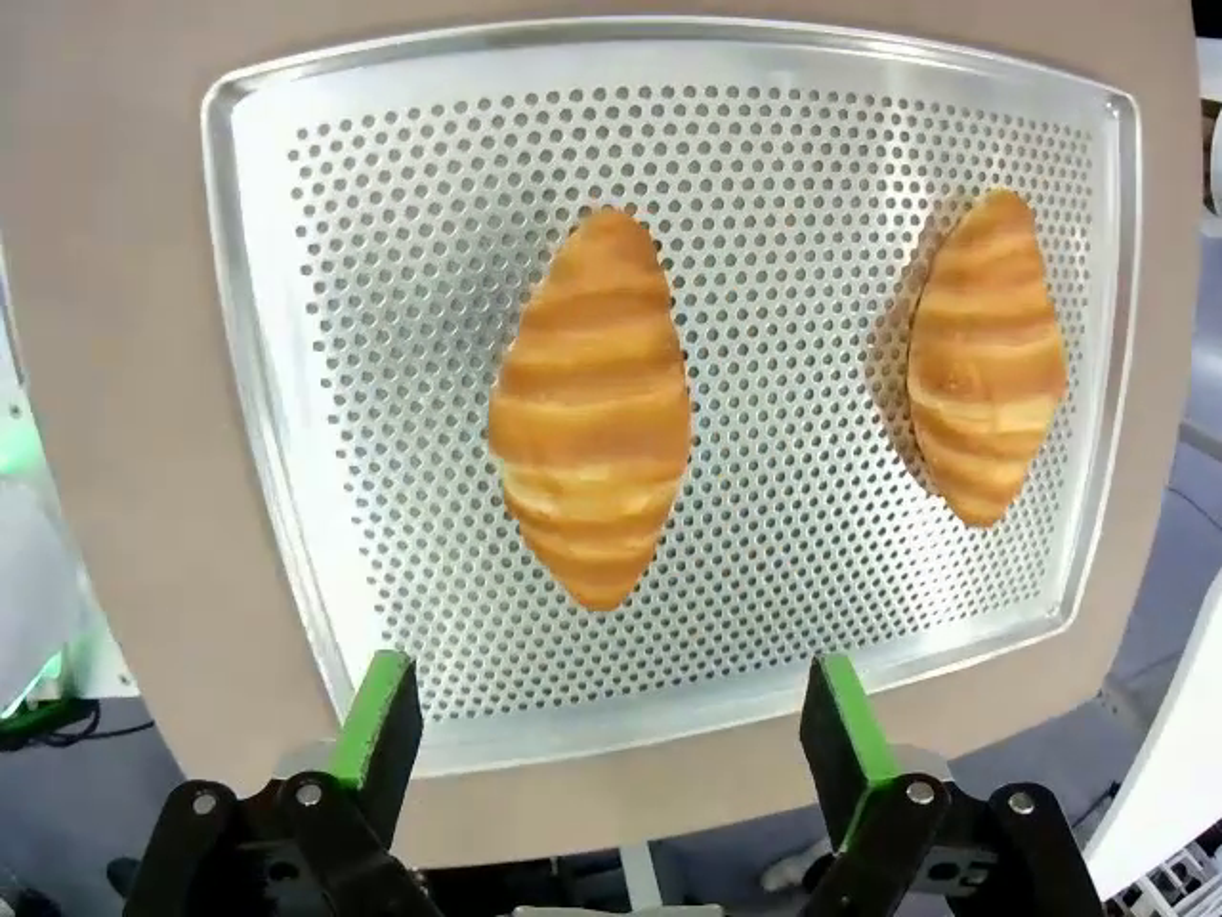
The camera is 25.1 cm above the table.
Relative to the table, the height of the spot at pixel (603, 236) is 2.5 cm.
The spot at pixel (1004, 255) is 3.3 cm above the table.
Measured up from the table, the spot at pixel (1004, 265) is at 3.4 cm.
